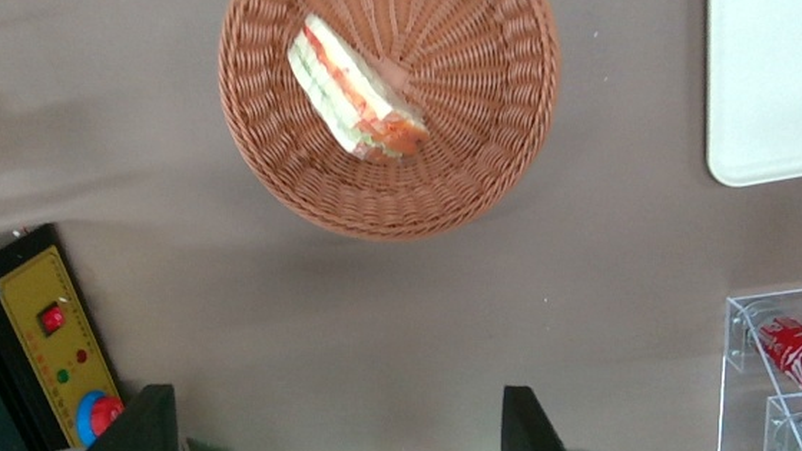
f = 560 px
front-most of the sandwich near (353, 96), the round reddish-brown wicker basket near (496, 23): the sandwich
